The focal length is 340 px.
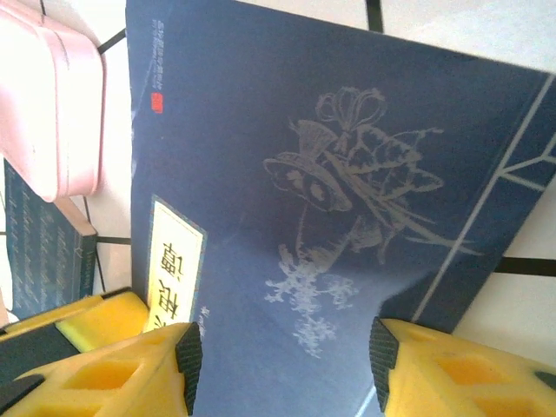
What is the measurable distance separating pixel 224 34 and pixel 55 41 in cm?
9.8

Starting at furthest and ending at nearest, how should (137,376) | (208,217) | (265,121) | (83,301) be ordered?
(83,301)
(208,217)
(265,121)
(137,376)

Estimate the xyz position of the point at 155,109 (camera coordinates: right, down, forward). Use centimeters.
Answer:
(-4.9, -4.1, 13.5)

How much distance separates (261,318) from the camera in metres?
0.125

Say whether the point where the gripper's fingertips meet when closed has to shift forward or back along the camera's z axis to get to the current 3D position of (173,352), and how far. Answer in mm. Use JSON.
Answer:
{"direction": "back", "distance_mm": 20}

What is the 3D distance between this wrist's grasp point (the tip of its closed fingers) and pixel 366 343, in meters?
0.026

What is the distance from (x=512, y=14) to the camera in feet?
0.230

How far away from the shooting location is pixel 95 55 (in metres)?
0.167

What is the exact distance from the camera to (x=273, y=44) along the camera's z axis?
9.9cm

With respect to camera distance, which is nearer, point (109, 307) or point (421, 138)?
point (421, 138)

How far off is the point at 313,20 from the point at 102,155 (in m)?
0.149

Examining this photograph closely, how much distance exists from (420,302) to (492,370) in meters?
0.026

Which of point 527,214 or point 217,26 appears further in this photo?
point 217,26

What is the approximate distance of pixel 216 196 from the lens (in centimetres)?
12.5

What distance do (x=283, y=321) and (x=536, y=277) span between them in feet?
0.244

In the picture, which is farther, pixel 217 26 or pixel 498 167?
pixel 217 26

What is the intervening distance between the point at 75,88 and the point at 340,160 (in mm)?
145

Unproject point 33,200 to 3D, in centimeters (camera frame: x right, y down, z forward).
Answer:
(-18.1, -0.9, 25.1)

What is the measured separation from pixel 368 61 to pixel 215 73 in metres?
0.052

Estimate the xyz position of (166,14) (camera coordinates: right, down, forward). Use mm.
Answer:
(-40, -70, 121)

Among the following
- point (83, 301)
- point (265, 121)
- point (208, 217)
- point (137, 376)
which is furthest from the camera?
point (83, 301)

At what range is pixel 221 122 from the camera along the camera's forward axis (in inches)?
4.59

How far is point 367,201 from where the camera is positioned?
92mm

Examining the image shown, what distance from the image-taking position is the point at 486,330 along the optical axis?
0.085m

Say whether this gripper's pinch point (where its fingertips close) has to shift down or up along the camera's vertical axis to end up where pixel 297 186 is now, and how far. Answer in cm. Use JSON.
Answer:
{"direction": "up", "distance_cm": 4.2}

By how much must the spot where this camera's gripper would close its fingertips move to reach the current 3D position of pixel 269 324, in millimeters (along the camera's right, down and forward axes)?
(-5, 6, 30)

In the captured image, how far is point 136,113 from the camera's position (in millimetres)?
143
